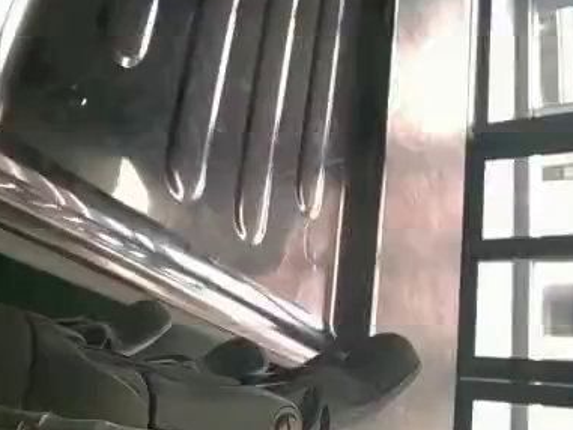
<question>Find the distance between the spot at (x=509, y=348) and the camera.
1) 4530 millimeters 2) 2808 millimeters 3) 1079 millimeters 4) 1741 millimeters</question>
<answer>2</answer>
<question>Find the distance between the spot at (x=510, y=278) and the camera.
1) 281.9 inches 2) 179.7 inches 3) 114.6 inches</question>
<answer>3</answer>
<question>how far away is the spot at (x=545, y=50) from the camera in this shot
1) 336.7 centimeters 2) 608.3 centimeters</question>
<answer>1</answer>
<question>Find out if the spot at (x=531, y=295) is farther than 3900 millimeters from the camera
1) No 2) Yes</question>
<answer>1</answer>
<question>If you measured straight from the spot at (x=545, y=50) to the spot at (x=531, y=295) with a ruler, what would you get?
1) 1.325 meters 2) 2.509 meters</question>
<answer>1</answer>
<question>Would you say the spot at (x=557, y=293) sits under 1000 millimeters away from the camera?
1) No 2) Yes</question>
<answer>1</answer>
